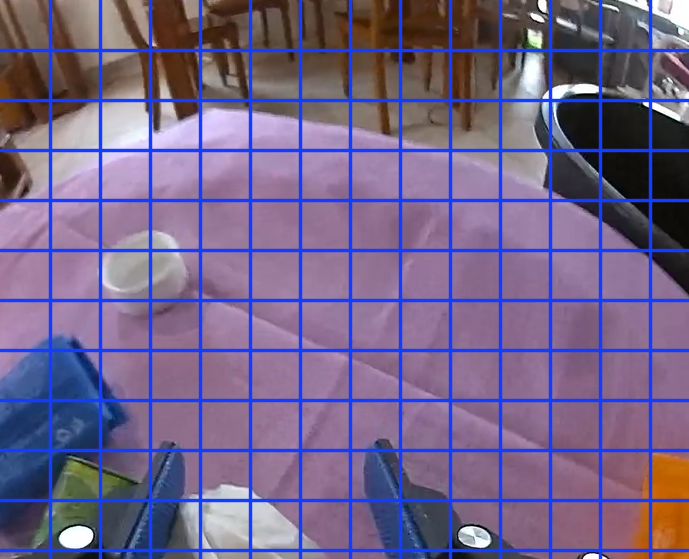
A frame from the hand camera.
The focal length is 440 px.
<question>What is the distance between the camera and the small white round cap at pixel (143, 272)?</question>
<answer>Roughly 20.8cm.</answer>
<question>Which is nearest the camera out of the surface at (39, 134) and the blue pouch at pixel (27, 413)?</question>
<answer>Should be the blue pouch at pixel (27, 413).</answer>
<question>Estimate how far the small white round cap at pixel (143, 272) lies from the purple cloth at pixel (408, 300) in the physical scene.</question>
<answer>Around 13.3cm.</answer>
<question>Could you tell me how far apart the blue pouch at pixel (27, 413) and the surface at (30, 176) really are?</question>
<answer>Estimated: 224.7cm.</answer>
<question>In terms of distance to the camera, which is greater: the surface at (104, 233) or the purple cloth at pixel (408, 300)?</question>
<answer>The more distant is the surface at (104, 233).</answer>
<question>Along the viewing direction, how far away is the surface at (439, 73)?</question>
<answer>It's about 213.6cm away.</answer>
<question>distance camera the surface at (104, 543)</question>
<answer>Somewhere near 6.1cm.</answer>
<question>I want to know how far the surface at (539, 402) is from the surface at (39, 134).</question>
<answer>I'd say 289.4cm.</answer>
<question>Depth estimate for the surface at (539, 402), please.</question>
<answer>Around 16.4cm.</answer>
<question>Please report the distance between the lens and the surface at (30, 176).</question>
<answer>Approximately 175.3cm.</answer>
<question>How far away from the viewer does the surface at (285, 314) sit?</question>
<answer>It's about 19.6cm away.</answer>
